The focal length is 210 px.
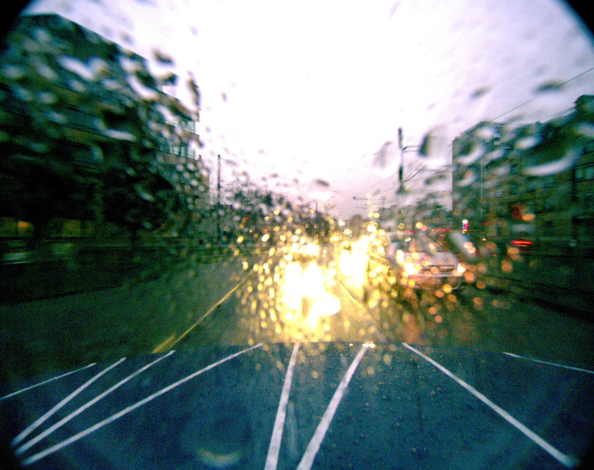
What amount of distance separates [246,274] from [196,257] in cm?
852

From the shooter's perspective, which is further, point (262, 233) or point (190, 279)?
point (262, 233)

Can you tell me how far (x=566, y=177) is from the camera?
2843 centimetres

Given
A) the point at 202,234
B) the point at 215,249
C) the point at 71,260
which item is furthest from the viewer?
the point at 202,234

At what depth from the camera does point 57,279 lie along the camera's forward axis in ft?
24.9

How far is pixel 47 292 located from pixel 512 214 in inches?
2086

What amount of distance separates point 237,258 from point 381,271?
37.8 ft

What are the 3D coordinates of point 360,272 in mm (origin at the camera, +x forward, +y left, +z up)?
(9099, -2715, -1553)

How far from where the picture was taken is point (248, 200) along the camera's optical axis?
23357mm

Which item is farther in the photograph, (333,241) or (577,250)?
(333,241)

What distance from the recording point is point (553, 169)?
2985cm

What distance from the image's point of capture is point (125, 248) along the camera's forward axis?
21519mm

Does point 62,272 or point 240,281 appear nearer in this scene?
point 240,281

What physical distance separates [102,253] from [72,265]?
682 centimetres

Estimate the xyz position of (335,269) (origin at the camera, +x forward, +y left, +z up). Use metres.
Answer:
(10.38, -1.85, -1.58)

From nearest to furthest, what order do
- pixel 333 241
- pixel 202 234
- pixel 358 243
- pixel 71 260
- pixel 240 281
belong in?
pixel 240 281
pixel 71 260
pixel 358 243
pixel 202 234
pixel 333 241

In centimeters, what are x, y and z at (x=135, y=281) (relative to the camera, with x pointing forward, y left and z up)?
(715, 558, -150)

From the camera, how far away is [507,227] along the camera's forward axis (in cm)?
3631

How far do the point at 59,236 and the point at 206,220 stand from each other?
103 ft

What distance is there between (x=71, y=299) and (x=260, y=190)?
19.3 meters

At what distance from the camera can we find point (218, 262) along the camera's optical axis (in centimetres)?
1314

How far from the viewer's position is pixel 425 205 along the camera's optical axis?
10.0m

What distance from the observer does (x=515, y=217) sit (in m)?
35.1
